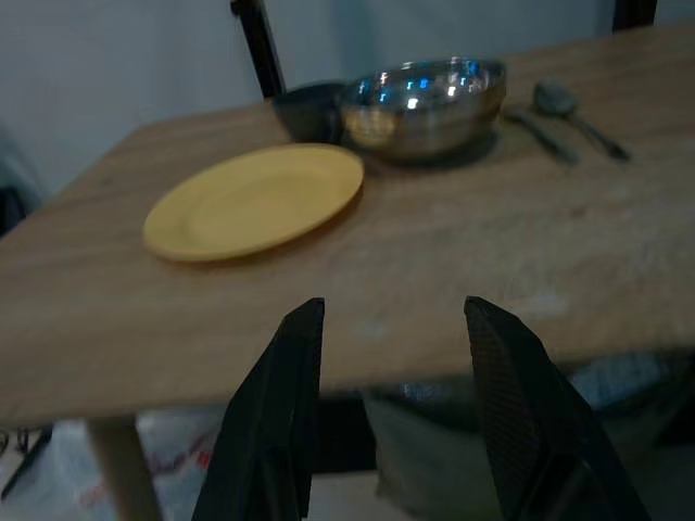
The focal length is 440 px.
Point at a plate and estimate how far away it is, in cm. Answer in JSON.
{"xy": [254, 201], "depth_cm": 43.7}
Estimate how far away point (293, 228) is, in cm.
36.3
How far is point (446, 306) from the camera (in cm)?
27.1
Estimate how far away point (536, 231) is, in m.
0.301
